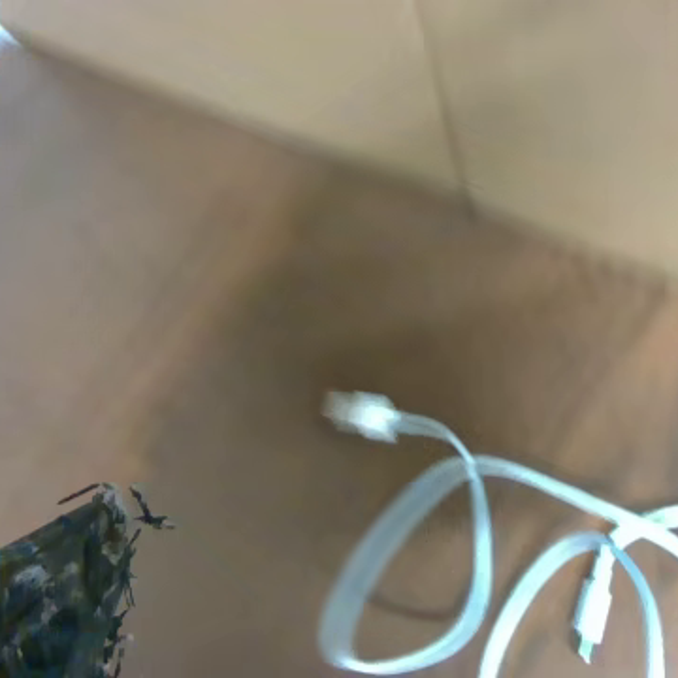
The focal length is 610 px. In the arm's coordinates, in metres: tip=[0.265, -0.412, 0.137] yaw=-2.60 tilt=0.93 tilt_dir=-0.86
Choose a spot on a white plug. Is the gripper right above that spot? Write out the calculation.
White plug: at (362, 413)
Going straight down, the gripper lands at: (511, 616)
Offset right in the image: about -0.060 m
Offset up in the image: about 0.084 m
Image right, in the arm's axes = (cos(yaw), sin(yaw)) = (cos(-2.60), sin(-2.60)) = (-0.857, -0.516)
Image up, in the arm's axes = (-sin(yaw), cos(yaw)) = (0.516, -0.857)
Move = offset right * image right + offset up * image up = -0.060 * (-0.857, -0.516) + 0.084 * (0.516, -0.857) = (0.095, -0.041) m
Target = tip + move = (0.265, -0.412) + (0.095, -0.041) = (0.360, -0.453) m
Distance to move = sqrt(0.095^2 + (-0.041)^2) = 0.103 m
Lined up (within 0.02 m)? 0.103 >= 0.02, so no
